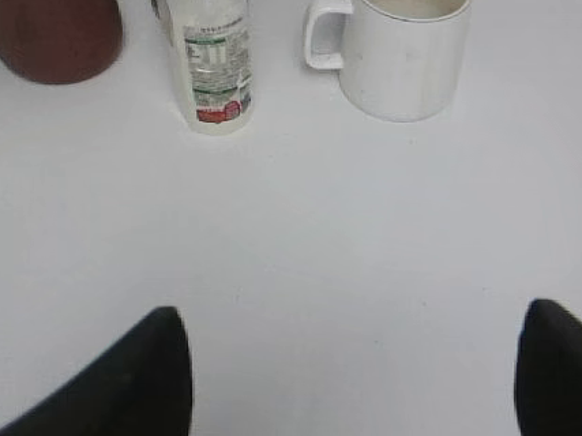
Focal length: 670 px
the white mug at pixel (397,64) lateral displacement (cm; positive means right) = 3.2
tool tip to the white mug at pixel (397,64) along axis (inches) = 13.8
